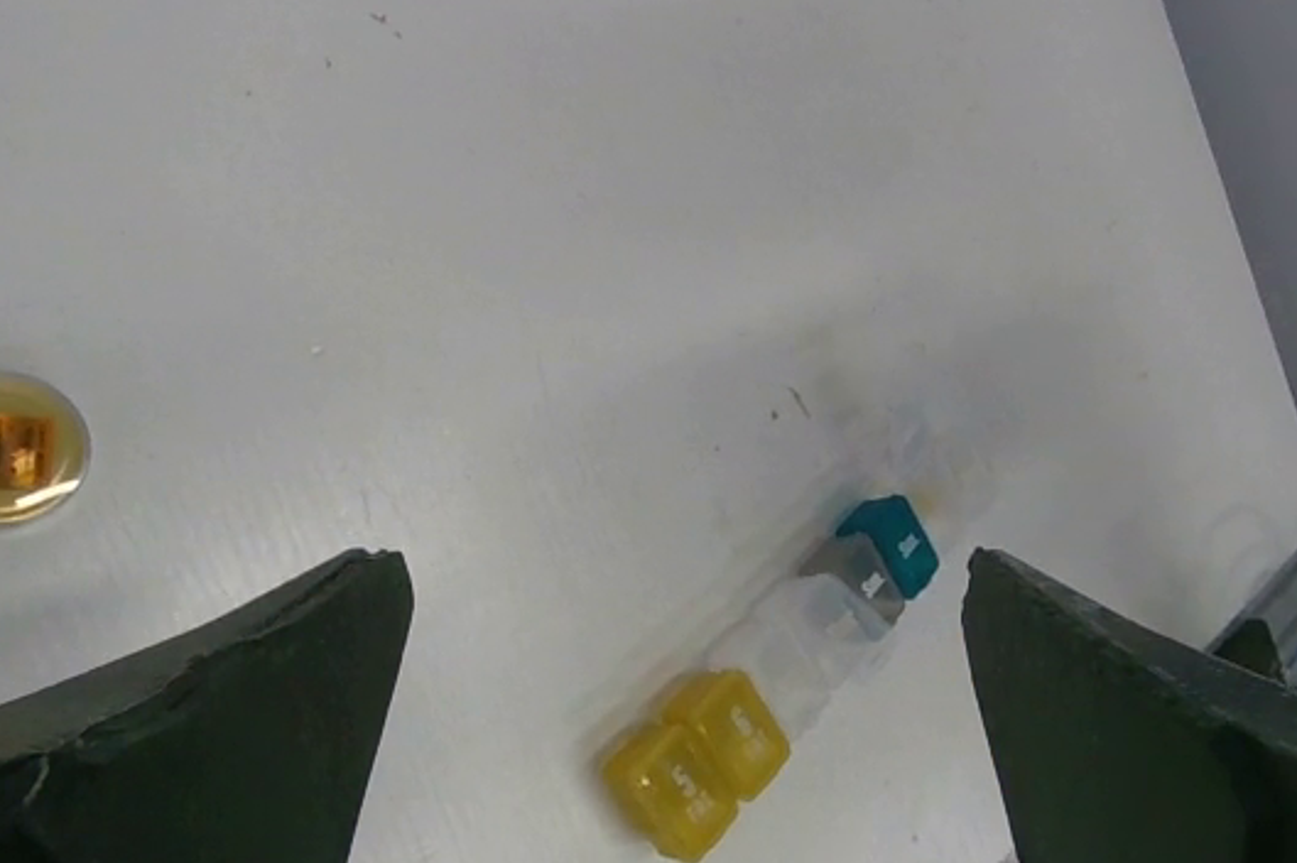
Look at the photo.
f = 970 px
How long does the yellow cube located at column 717, row 704 measure from end to end? Tell me briefly. Looks like 4.4 centimeters.
What's the depth of the yellow cube located at column 717, row 704 in this frame? Tell me briefly. About 33.1 centimeters.
